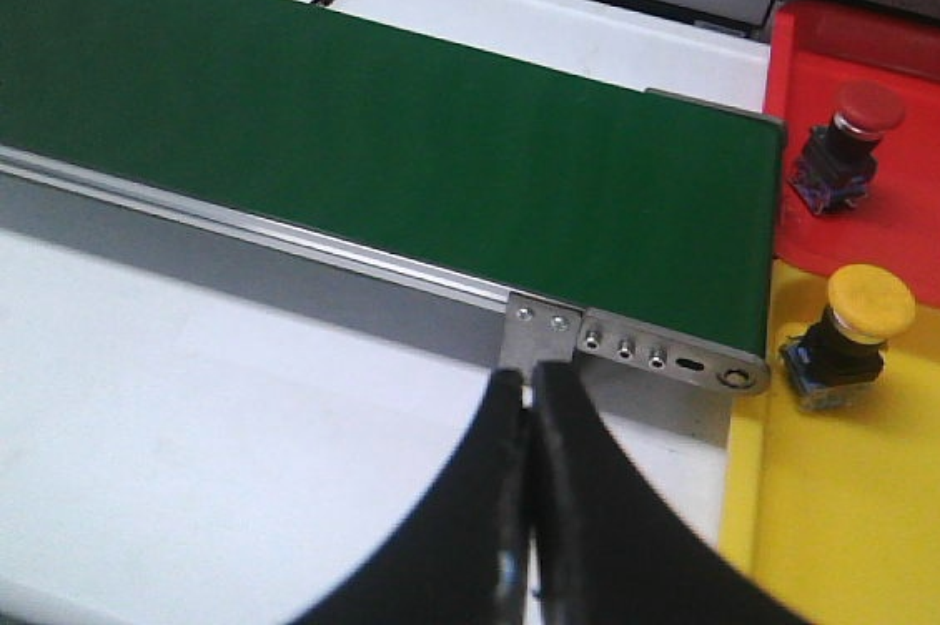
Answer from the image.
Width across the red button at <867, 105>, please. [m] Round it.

0.03 metres

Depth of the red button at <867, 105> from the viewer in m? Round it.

0.44 metres

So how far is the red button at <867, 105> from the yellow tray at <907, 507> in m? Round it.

0.20 metres

